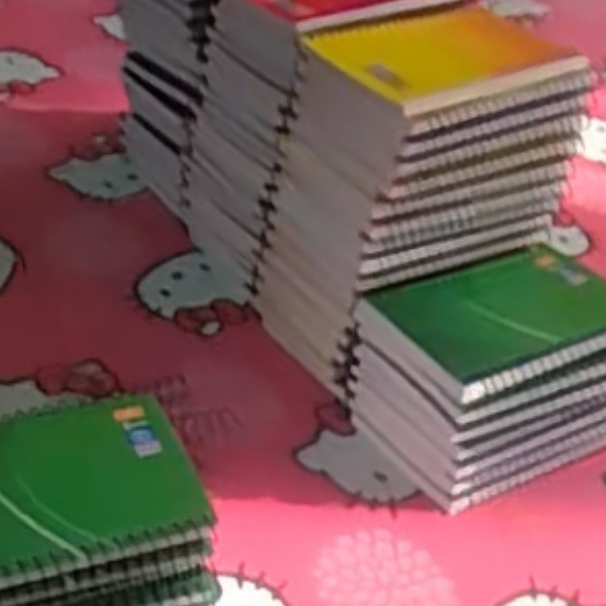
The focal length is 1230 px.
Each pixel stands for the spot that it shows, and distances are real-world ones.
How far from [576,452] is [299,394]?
150 millimetres

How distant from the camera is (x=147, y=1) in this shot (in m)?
0.771

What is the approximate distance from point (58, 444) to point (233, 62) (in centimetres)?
29.1

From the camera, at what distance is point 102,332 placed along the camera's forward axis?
2.301ft

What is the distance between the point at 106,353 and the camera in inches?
26.75

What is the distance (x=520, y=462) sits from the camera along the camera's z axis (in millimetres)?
624

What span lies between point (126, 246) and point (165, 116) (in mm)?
89

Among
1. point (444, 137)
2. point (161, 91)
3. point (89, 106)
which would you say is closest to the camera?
point (444, 137)

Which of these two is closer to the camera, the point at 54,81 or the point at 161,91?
the point at 161,91

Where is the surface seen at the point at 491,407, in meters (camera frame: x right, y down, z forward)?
(0.089, 0.049, 0.586)

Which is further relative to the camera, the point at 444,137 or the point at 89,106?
the point at 89,106

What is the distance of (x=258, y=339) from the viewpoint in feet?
2.336

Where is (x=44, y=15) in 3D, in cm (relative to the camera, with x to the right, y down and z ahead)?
(-22.8, -25.3, 110.1)

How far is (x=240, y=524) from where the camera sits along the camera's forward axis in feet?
1.912

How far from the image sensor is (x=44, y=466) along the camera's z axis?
0.498 m

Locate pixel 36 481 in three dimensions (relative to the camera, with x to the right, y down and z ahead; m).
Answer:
(-0.107, 0.072, 0.491)

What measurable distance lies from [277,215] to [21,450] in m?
0.245

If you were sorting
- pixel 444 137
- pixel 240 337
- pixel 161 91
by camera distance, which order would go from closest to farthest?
pixel 444 137 < pixel 240 337 < pixel 161 91

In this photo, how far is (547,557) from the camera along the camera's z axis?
1.914 feet

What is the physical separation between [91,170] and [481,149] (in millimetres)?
328

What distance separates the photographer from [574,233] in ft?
2.744

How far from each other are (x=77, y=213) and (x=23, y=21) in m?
0.326

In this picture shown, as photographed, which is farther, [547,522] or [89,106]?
[89,106]
